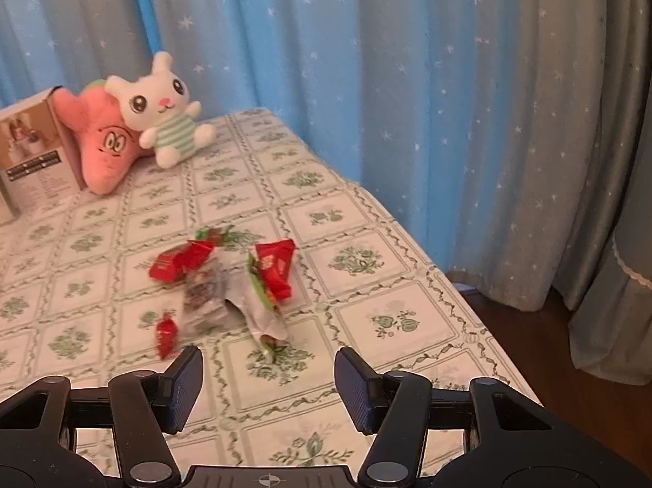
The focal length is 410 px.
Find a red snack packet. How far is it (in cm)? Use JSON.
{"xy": [166, 328], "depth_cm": 34.6}
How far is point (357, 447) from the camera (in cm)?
24.9
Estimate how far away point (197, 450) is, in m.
0.267
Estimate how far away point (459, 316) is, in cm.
31.4
